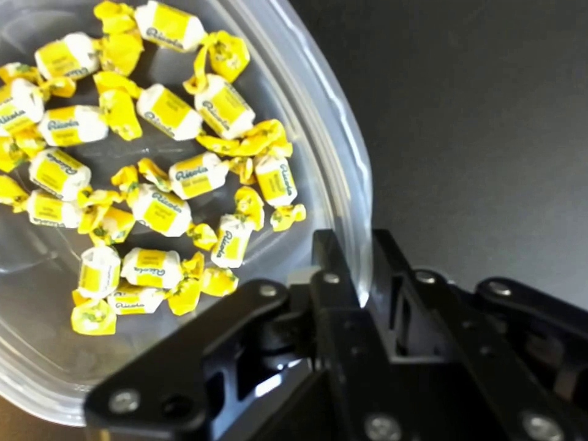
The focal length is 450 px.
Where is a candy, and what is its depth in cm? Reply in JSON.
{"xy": [167, 114], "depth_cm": 18.2}
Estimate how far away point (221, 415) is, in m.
0.096
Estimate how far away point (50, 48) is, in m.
0.178
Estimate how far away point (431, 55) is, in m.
0.198
